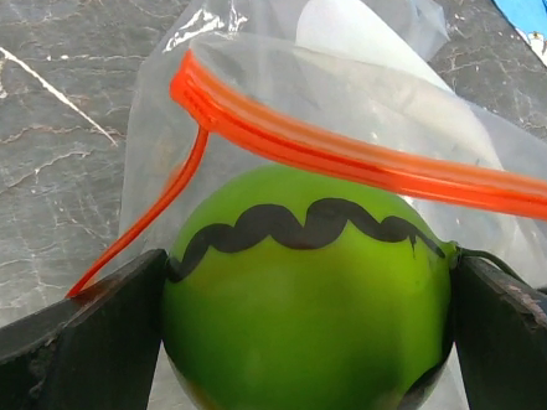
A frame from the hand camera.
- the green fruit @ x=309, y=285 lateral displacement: 0.1 cm to the right
